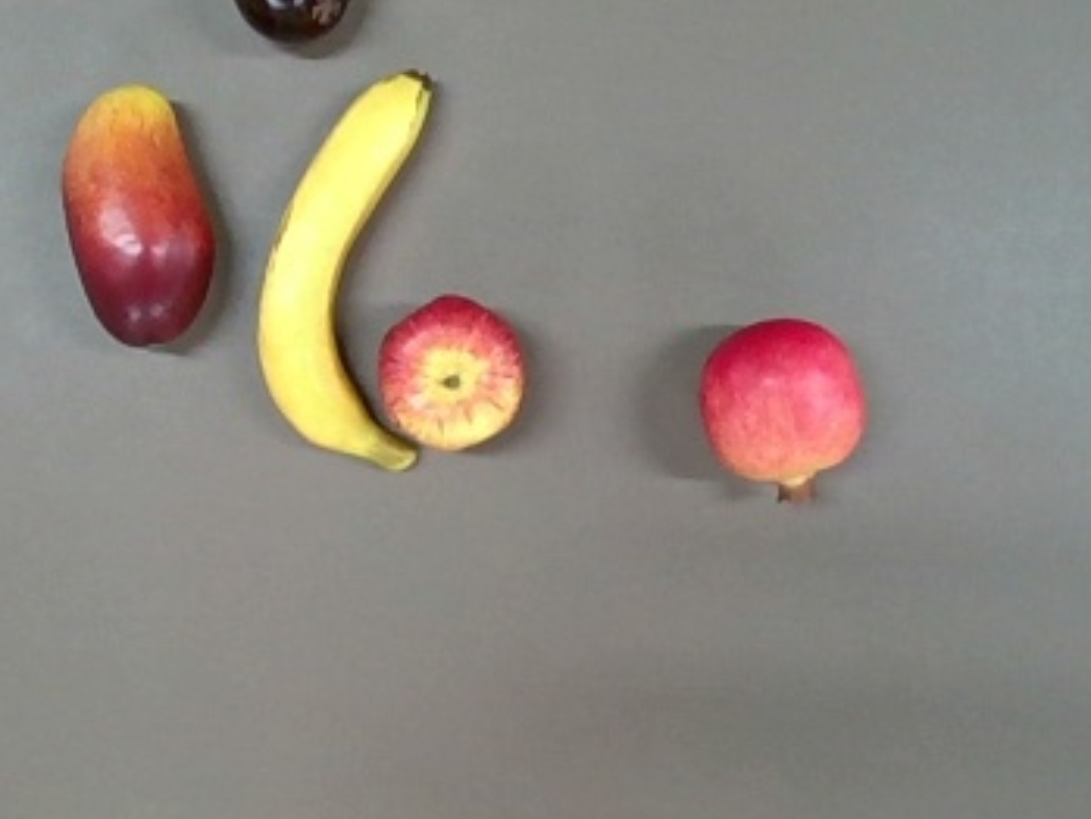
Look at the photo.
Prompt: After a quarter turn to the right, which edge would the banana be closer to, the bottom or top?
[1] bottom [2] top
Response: [2] top

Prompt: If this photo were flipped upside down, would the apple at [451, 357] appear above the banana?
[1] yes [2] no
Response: [1] yes

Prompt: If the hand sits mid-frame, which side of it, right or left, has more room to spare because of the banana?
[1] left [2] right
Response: [2] right

